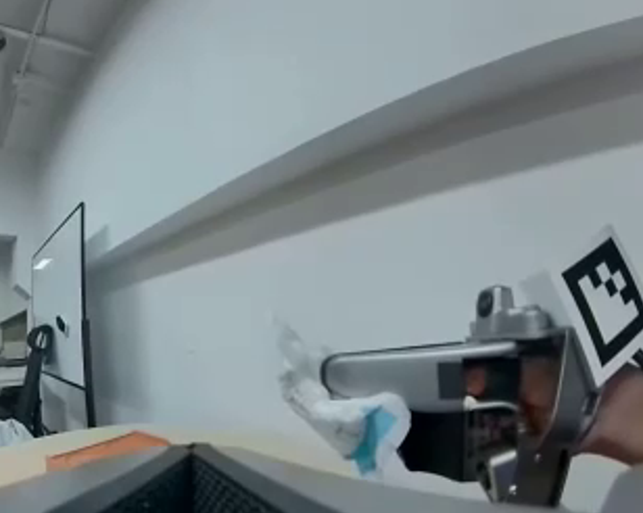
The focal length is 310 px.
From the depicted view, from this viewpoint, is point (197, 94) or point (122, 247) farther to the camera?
point (122, 247)

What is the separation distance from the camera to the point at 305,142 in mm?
759

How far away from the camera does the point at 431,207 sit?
765mm

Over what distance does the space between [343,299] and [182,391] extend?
787 mm

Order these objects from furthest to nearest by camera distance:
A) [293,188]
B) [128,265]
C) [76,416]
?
[76,416] → [128,265] → [293,188]

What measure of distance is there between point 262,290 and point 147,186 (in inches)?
25.52

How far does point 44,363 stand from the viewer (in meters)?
1.39

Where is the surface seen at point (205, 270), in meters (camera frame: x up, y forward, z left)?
(-0.046, 1.123, 0.422)

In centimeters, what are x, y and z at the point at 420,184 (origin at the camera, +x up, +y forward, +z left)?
(16.6, 78.2, -23.3)

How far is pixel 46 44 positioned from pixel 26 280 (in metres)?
2.23

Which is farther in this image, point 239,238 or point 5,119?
point 5,119

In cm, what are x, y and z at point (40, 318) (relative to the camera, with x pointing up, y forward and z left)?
(-38.5, 148.4, 181.4)

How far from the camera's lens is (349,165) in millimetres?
875

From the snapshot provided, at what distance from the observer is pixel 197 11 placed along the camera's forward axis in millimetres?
1059

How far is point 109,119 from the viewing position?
1.41 metres

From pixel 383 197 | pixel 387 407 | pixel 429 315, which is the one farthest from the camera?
pixel 383 197

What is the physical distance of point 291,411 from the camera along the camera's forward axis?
87.0 cm

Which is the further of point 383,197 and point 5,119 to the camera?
point 5,119

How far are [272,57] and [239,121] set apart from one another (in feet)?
0.68

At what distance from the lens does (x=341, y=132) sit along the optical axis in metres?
0.74

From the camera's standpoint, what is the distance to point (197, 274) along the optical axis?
1143 mm

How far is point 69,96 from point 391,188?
2.66 meters

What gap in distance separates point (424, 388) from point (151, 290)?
4.628 feet
